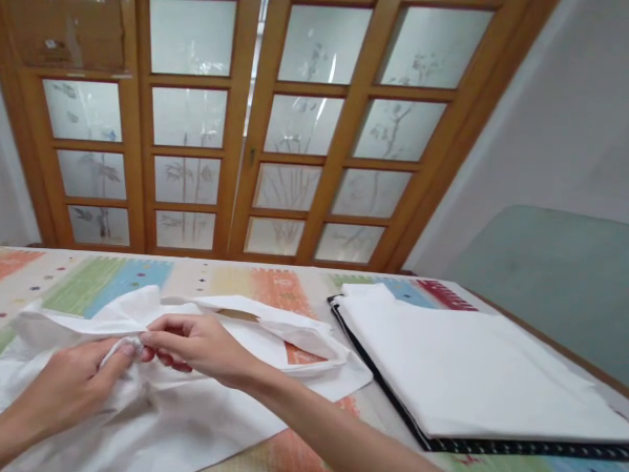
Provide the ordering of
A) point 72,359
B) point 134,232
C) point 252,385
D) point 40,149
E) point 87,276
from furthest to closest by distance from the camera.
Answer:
point 134,232
point 40,149
point 87,276
point 252,385
point 72,359

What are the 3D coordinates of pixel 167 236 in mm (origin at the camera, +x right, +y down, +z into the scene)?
(-1026, -22, 2212)

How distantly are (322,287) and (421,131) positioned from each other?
1.745 meters

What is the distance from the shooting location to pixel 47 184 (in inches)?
69.54

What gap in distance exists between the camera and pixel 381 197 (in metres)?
2.416

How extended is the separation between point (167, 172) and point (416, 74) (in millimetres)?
1390

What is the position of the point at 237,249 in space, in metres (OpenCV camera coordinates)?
(-0.541, 0.114, 2.374)

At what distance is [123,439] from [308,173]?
2.152 meters

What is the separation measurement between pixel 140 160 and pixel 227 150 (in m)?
0.518

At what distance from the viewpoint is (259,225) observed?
92.57 inches

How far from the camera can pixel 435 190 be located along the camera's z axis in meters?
2.435

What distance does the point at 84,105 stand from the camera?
1.708 m

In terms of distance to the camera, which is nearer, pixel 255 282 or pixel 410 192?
pixel 255 282

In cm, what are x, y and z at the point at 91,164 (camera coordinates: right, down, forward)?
(-133.6, -61.6, 185.2)

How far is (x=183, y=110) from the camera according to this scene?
6.105 ft

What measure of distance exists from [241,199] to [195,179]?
33.9cm

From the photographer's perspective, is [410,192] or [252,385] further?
[410,192]

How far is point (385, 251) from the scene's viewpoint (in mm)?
2657

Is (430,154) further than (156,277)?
Yes

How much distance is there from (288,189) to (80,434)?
2.135m

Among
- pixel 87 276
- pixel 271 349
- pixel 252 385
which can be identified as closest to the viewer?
pixel 252 385

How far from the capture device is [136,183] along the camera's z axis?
194.9cm

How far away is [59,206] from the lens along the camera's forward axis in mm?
1882
